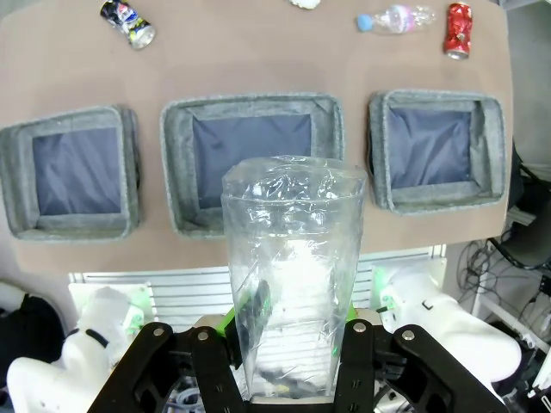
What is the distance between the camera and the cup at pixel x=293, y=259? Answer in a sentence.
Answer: The distance from the camera to the cup at pixel x=293, y=259 is 98 mm.
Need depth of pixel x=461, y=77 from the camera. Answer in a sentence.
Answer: From the lens, pixel x=461, y=77 is about 551 mm away.
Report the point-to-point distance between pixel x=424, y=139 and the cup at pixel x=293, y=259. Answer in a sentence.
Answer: In the real scene, pixel x=424, y=139 and the cup at pixel x=293, y=259 are separated by 574 mm, point to point.
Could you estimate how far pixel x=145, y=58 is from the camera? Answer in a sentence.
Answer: Pixel x=145, y=58 sits 477 mm from the camera.
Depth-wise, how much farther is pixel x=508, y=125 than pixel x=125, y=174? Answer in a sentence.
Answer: Depth-wise, pixel x=508, y=125 exceeds pixel x=125, y=174 by 148 mm.
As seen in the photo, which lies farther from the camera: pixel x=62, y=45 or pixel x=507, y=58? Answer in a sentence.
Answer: Given pixel x=62, y=45 and pixel x=507, y=58, the farther one from the lens is pixel x=507, y=58.
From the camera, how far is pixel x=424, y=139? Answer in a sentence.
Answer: Pixel x=424, y=139 sits 570 mm from the camera.
